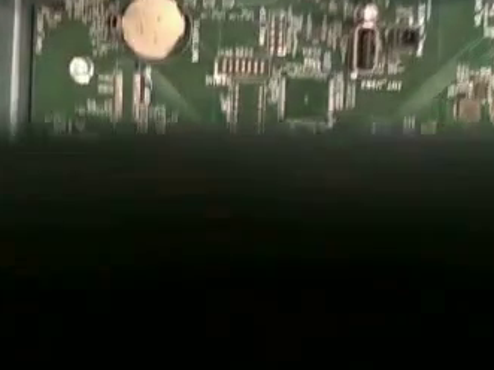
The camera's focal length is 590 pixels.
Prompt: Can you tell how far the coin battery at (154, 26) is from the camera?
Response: About 18.2 cm from the camera.

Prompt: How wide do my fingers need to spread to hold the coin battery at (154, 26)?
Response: Best guess: 2.0 cm.

